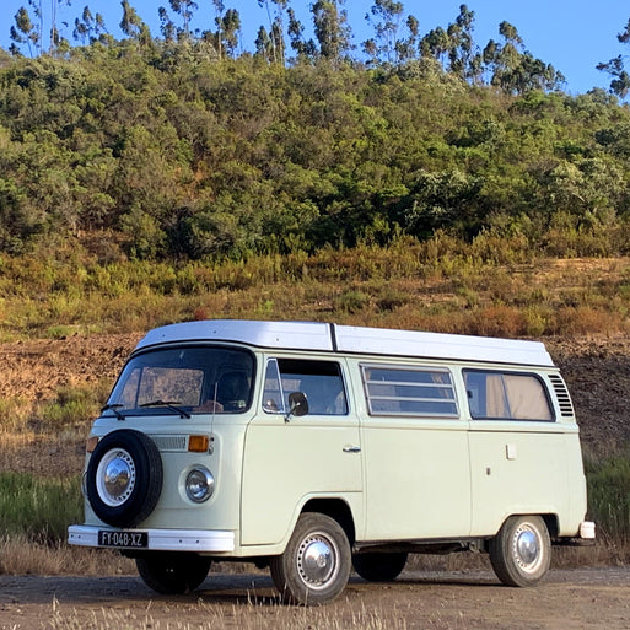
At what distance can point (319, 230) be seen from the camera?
44.6 meters

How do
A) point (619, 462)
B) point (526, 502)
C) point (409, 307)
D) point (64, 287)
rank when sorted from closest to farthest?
point (526, 502) < point (619, 462) < point (409, 307) < point (64, 287)

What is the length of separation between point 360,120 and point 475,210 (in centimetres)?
2129

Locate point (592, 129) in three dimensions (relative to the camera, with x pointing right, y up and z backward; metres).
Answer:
(16.59, 11.08, -63.96)

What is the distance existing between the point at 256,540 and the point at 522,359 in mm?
4197

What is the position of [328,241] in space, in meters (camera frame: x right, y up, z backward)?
(0.56, 3.04, -43.94)

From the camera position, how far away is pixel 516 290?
33505mm

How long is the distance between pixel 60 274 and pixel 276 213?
992cm

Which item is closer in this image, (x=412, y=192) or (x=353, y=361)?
(x=353, y=361)

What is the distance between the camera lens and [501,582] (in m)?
10.9

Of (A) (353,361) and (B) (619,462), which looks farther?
(B) (619,462)

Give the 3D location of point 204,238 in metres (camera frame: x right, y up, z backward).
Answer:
(-4.66, 3.21, -44.85)

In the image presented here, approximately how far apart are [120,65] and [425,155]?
3173cm

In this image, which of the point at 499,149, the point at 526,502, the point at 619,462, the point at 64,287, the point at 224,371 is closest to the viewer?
the point at 224,371

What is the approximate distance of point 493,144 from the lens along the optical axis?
54447 mm

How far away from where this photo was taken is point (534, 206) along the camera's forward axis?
137ft

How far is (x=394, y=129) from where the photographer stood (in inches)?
2373

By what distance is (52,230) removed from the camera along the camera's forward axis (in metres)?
48.1

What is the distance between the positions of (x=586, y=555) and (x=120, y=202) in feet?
133

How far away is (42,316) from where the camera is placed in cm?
3729

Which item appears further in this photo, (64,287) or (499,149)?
(499,149)

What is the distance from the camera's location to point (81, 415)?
25351 mm

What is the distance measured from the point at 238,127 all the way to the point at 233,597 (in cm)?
5310
